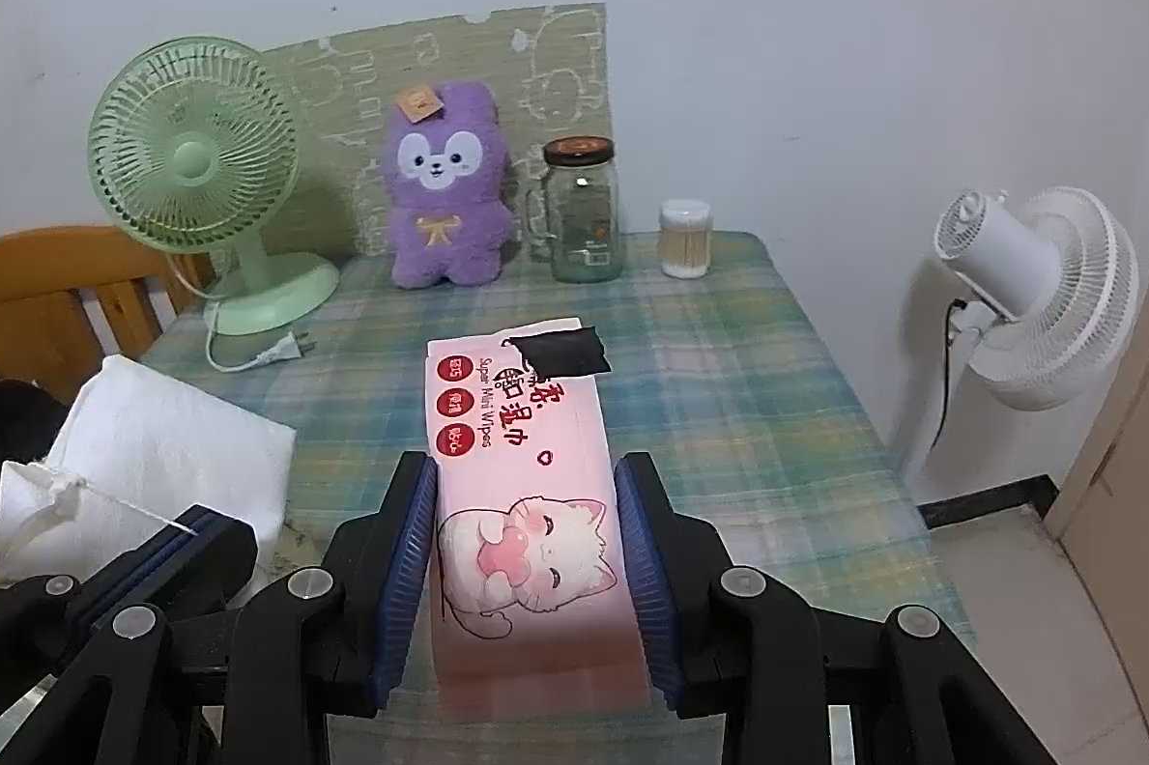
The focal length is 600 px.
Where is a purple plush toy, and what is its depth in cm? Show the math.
Pixel: (445, 162)
Opposite edges: (388, 189), (502, 180)
Size in the image = sqrt((502 - 388)**2 + (189 - 180)**2) = 114 px
Actual size ~ 12.2 cm
Depth = focal length * actual size / size in the image = 600 * 12.2 / 114 = 64.2 cm
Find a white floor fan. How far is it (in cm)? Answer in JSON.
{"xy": [1031, 320], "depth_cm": 50.6}
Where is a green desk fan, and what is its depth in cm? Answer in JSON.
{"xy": [193, 136], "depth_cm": 46.1}
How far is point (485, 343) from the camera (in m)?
0.147
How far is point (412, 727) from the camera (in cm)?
24.1
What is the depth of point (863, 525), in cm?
31.1
